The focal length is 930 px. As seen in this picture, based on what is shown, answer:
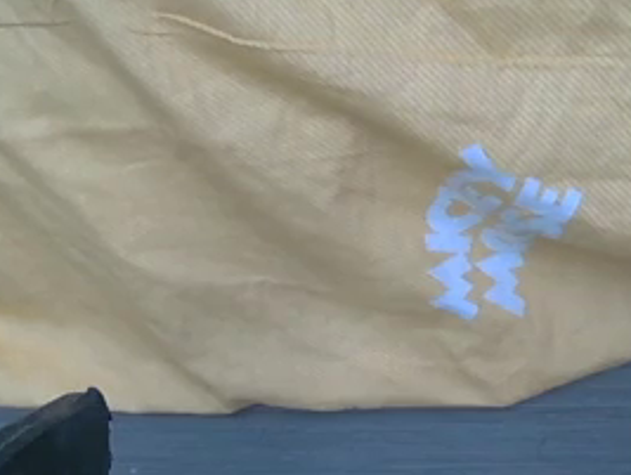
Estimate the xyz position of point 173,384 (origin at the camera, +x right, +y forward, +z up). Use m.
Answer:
(-0.073, 0.483, -0.077)

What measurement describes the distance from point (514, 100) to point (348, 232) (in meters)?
0.10

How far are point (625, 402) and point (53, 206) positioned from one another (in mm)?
295

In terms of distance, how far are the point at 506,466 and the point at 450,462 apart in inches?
1.12

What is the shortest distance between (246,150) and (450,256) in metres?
0.11

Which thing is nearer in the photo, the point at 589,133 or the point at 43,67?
the point at 589,133

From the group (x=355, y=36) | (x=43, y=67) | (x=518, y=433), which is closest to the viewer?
(x=355, y=36)

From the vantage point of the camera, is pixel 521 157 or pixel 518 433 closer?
pixel 521 157

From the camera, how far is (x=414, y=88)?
353mm

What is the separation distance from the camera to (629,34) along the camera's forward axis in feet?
1.12

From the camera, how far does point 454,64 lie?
1.155ft

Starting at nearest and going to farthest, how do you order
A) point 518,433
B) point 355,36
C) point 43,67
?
point 355,36 → point 43,67 → point 518,433

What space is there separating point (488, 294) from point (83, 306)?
21.0 cm

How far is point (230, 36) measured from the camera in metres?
0.36

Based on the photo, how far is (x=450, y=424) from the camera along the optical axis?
46.8 cm

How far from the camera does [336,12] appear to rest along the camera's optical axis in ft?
1.15

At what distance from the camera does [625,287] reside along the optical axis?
17.47 inches

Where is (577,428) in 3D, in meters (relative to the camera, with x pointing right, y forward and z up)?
(0.133, 0.456, -0.097)

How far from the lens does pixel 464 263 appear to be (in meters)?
0.43

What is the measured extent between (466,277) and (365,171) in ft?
0.25

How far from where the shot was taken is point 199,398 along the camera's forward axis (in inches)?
18.92

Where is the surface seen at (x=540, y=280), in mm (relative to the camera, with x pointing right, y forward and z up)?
(109, 442, -21)

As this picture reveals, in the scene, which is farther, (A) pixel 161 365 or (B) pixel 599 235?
(A) pixel 161 365
